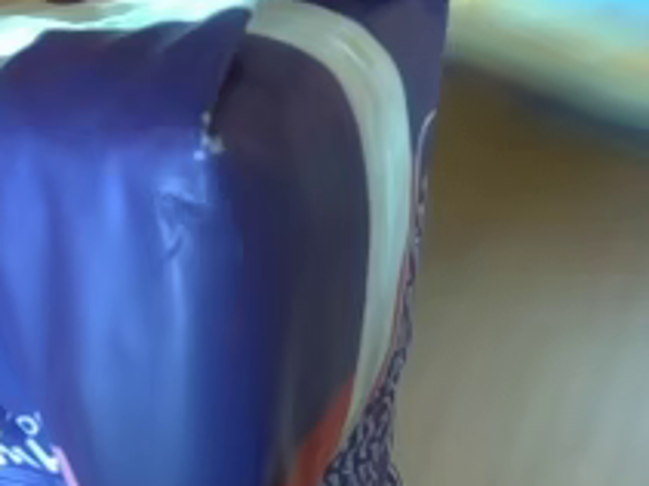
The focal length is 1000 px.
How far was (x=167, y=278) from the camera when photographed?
0.07 m

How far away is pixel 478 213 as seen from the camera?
1.008 feet

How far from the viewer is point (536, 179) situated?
0.30 m

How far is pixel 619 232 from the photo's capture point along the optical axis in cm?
29.2

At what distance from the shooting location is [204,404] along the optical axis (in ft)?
0.23

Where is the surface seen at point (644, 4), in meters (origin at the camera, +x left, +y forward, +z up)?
(-0.071, 0.233, 0.054)

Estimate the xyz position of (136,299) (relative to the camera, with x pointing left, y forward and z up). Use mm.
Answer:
(13, 69, -4)

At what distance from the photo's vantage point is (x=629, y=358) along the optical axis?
11.70 inches

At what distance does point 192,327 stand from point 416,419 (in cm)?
26.5

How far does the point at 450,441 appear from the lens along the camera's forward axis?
0.32 meters

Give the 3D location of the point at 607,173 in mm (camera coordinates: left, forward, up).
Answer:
(-78, 291, 20)

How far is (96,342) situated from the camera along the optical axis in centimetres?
7.2

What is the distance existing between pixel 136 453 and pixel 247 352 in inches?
0.45

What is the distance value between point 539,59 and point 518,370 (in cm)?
10.1

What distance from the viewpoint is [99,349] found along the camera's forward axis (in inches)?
2.82

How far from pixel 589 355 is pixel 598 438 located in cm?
2.4
